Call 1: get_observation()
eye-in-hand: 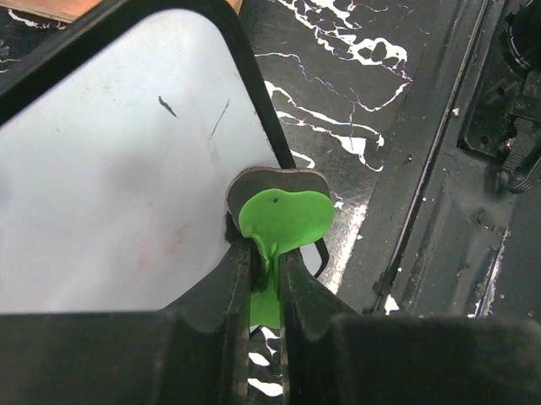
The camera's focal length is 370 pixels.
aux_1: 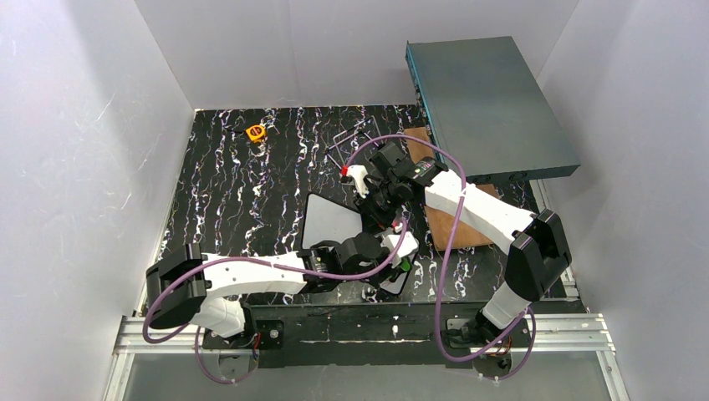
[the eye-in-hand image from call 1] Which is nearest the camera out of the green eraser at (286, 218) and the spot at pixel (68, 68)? The spot at pixel (68, 68).
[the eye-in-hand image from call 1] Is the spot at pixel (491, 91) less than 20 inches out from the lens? Yes.
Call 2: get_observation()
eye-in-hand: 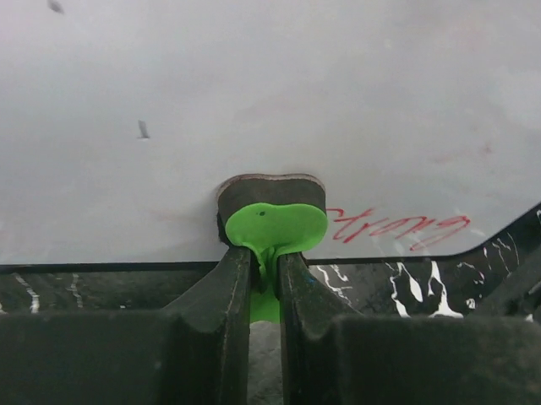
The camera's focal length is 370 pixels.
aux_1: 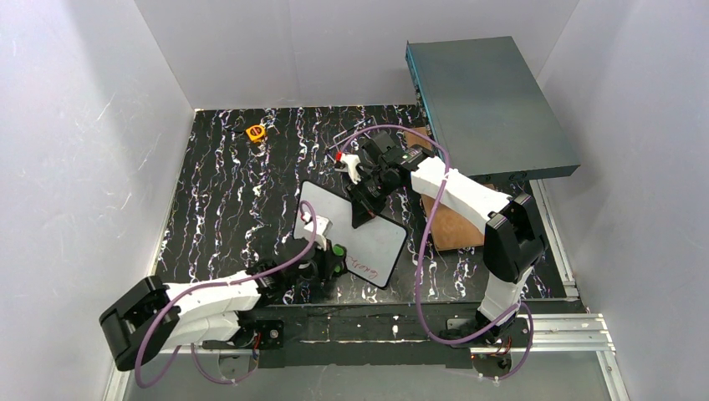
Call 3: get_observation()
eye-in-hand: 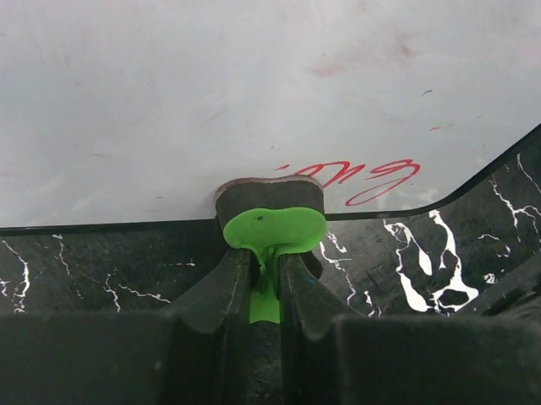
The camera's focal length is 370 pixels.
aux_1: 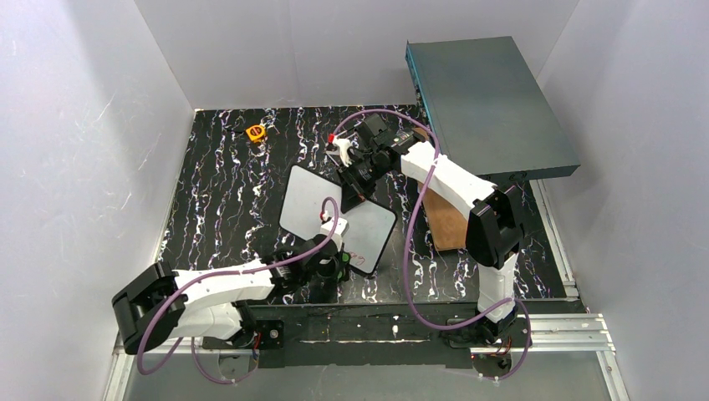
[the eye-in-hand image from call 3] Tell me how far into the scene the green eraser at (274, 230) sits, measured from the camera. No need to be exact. 5 inches.
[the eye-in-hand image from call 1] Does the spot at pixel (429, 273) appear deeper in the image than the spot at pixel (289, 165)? Yes.
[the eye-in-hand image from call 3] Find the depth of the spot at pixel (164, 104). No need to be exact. 3 inches.
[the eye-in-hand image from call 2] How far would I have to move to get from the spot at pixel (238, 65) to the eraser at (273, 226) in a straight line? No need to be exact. 2 inches.
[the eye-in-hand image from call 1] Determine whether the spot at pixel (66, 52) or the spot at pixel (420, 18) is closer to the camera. The spot at pixel (66, 52).
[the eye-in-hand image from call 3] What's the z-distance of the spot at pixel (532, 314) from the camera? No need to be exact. 9 inches.
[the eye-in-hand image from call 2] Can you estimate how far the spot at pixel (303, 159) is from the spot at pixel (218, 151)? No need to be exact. 1 inch.
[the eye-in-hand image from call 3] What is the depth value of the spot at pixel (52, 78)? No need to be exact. 3 inches.
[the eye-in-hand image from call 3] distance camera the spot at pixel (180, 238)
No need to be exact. 7 inches.
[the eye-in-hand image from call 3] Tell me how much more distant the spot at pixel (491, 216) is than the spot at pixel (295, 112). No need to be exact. 4 inches.
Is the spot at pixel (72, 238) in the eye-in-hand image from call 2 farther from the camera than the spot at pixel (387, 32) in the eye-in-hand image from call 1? No.
